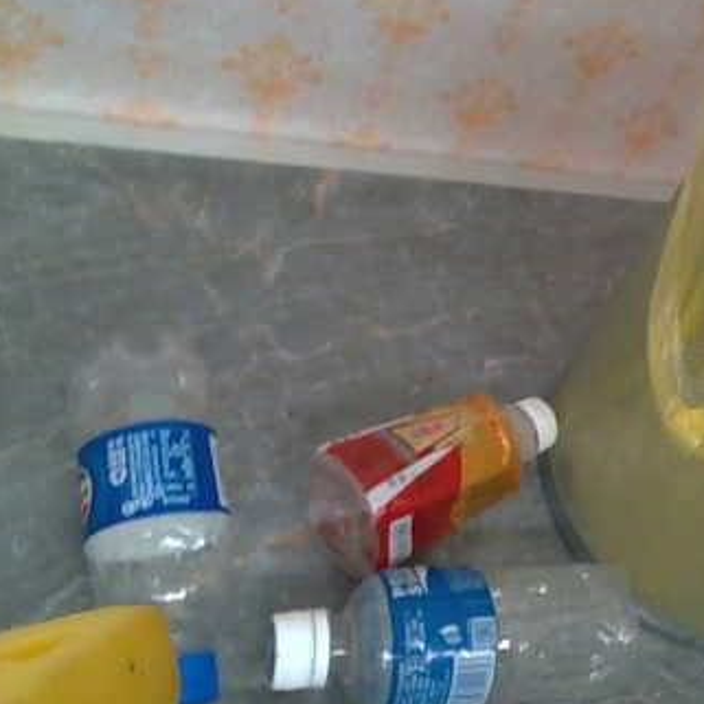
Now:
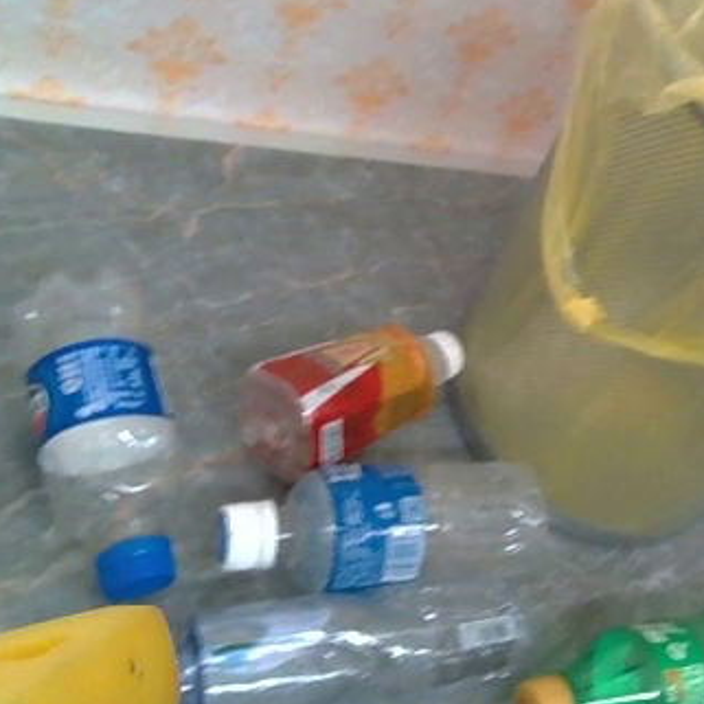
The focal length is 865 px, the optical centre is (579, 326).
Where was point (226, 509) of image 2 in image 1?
[278, 621]
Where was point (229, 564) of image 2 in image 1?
[276, 684]
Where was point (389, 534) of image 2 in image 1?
[455, 659]
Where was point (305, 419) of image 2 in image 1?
[372, 516]
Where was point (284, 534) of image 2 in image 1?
[338, 650]
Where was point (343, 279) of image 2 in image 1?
[434, 326]
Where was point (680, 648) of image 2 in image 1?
out of view
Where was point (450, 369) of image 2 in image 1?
[541, 443]
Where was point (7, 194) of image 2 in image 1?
[87, 232]
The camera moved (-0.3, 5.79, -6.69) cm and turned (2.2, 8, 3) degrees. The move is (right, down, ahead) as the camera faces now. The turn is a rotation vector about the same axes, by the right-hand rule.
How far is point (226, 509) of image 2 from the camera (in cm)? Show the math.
Match in image 1: (278, 621)
Lens distortion: small
Corrected for the turn = (278, 621) rotated by (-2.2, -8, -3) degrees = (147, 698)
Shift in y = 698 − 509 = 189 px
Pixels from centre = 698 − 326 = 372 px
Depth = (focal length × move down − pixels from centre × move ahead) ÷ shift = (865 × 5.79 − 372 × (-6.69)) ÷ 189 = (5008.35 − (-2488.68)) ÷ 189 = 7497.03 ÷ 189 = 39.7 cm
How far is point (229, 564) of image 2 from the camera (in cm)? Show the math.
Match in image 1: (276, 684)
Lens distortion: small
Corrected for the turn = (276, 684) rotated by (-2.2, -8, -3) degrees = (148, 767)
Shift in y = 767 − 564 = 203 px
Pixels from centre = 767 − 326 = 441 px
Depth = (focal length × move down − pixels from centre × move ahead) ÷ shift = (865 × 5.79 − 441 × (-6.69)) ÷ 203 = (5008.35 − (-2950.29)) ÷ 203 = 7958.64 ÷ 203 = 39.2 cm
